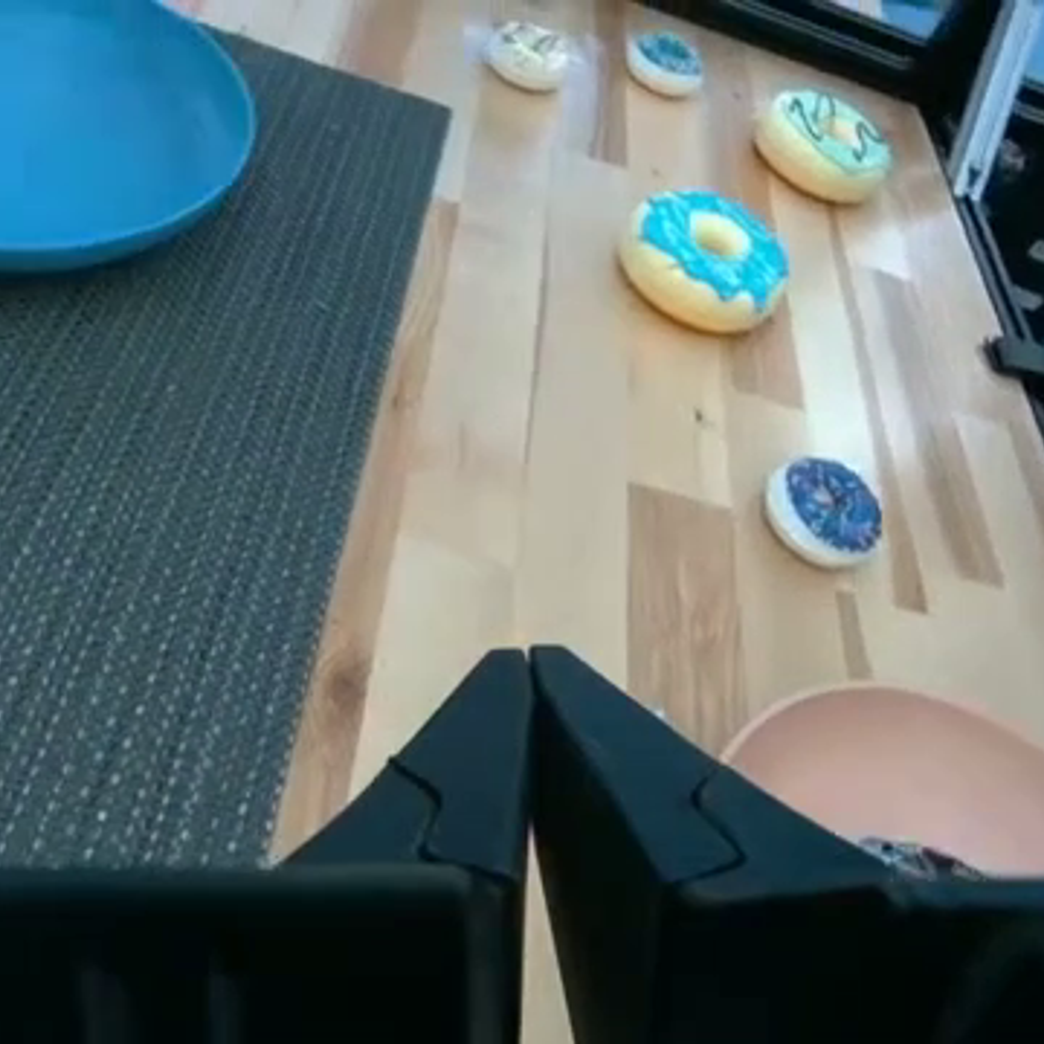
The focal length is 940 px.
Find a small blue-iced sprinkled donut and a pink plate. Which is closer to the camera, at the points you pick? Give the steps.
Small blue-iced sprinkled donut: at (703, 256), depth ≈ 43.7 cm
Pink plate: at (888, 764), depth ≈ 32.4 cm
Comparison: 32.4 < 43.7
Closer to the camera: pink plate
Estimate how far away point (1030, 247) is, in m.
0.743
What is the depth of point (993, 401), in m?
0.489
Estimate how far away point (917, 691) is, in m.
0.326
